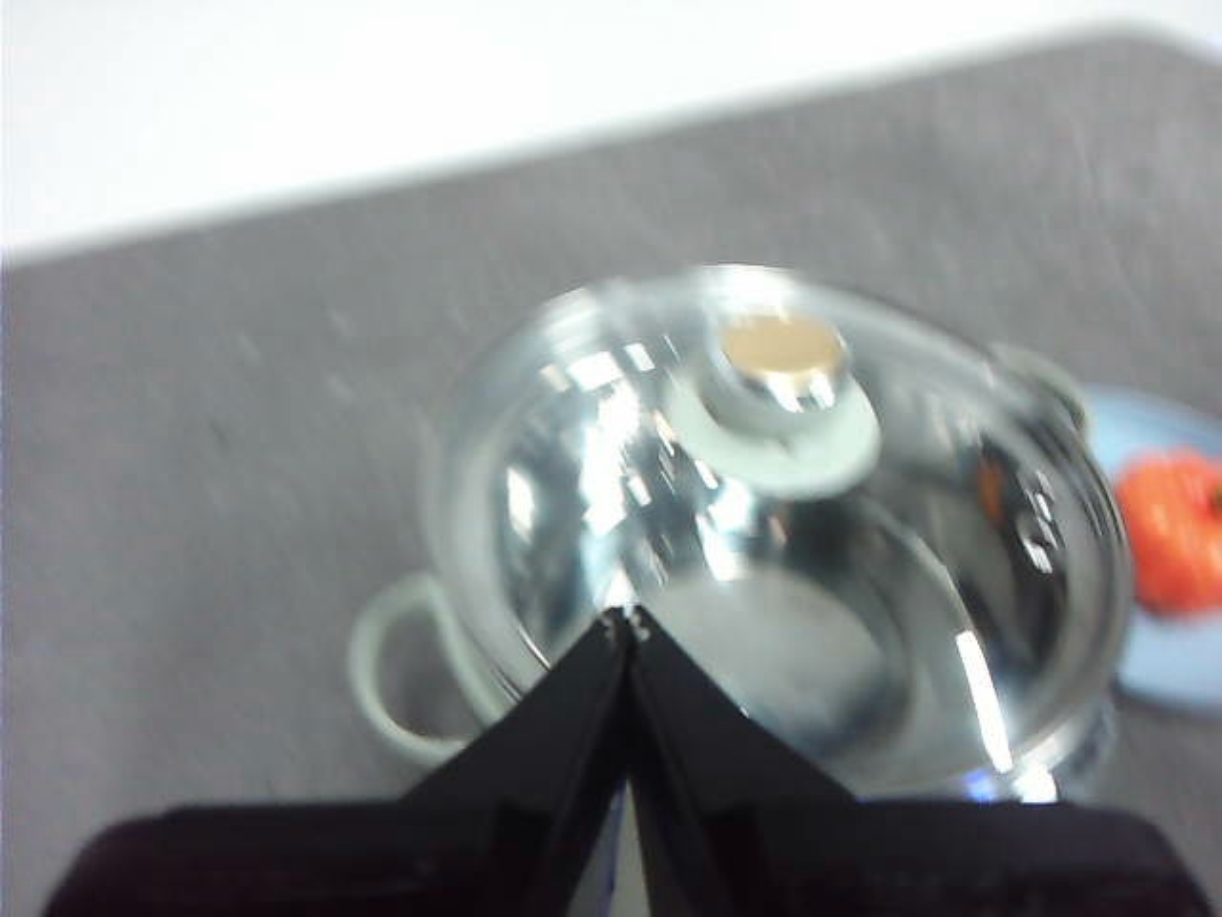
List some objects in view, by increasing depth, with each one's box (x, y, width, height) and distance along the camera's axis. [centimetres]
silver metal pot: [349, 266, 781, 533]; 37.4 cm
blue plate: [1086, 386, 136, 327]; 40.7 cm

